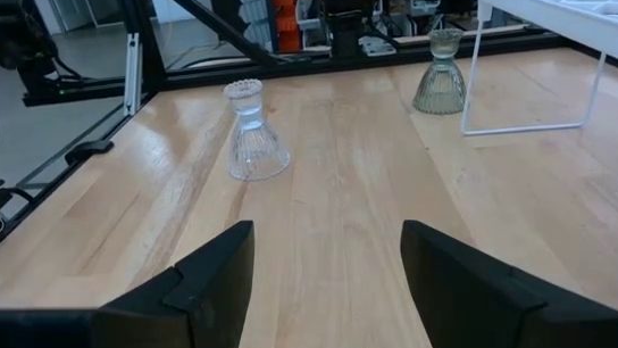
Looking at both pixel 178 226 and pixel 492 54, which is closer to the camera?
pixel 178 226

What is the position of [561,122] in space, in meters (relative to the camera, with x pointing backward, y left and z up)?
(-0.421, -0.281, 0.058)

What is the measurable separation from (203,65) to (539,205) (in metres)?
0.630

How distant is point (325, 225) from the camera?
12.32 inches

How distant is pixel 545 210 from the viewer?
0.301 metres

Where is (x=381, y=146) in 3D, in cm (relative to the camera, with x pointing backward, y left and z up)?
(-41.7, -8.0, 3.1)

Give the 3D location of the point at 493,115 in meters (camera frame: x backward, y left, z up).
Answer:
(-0.453, -0.221, 0.070)

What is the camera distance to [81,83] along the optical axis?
0.703m

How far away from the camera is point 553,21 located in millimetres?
230

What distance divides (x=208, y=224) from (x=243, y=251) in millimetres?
253

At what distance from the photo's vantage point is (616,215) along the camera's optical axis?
28.9cm

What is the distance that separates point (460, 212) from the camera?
1.017 ft

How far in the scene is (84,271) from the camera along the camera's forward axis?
0.961ft

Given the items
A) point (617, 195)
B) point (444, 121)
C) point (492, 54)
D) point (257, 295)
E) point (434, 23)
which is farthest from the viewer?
point (434, 23)

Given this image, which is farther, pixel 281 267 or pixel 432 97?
pixel 432 97

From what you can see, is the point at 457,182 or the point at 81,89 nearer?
the point at 457,182

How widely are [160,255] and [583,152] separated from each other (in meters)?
0.402

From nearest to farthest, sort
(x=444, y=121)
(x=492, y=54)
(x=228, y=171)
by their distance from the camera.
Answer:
(x=228, y=171), (x=444, y=121), (x=492, y=54)

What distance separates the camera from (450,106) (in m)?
0.466

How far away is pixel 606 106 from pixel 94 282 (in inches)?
22.20

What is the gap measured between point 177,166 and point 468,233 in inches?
12.38

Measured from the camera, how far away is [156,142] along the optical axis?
49.0cm

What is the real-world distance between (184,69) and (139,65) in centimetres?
10.7
